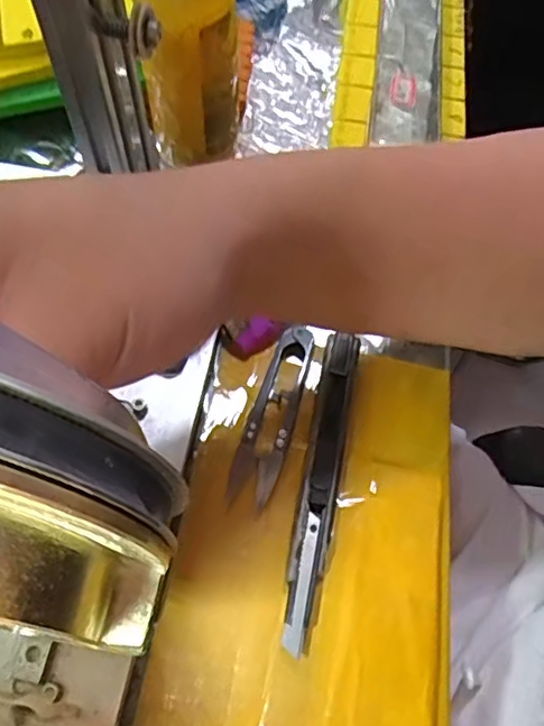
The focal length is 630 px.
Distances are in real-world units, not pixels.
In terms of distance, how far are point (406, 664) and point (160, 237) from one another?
0.691 ft

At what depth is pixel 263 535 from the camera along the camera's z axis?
0.291 meters

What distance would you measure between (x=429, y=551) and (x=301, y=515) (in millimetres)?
63

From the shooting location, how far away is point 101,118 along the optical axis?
10.86 inches

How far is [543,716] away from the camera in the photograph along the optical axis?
1.056ft

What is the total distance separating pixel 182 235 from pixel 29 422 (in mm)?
77

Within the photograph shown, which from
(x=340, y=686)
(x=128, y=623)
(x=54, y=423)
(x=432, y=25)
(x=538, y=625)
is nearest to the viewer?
(x=54, y=423)

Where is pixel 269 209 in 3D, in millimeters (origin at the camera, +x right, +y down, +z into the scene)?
(-1, -48, 197)

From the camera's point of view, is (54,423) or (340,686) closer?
(54,423)

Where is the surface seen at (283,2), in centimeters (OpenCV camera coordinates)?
(0.9, -28.0, 49.7)

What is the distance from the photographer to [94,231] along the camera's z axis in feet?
0.532

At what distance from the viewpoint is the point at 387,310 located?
251 mm

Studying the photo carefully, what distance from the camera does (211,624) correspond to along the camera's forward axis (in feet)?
0.888

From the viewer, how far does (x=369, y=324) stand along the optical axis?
10.12 inches

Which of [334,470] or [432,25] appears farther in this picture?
[432,25]

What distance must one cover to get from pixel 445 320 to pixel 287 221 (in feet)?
0.325

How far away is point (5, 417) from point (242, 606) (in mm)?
193

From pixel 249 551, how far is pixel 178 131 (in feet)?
0.808

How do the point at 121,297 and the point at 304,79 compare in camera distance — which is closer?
the point at 121,297

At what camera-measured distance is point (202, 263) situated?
176 mm

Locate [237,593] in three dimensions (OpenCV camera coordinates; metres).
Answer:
(-0.015, 0.102, 0.277)

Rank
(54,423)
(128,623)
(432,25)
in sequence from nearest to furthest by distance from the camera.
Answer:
(54,423) < (128,623) < (432,25)

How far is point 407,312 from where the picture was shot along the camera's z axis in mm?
256
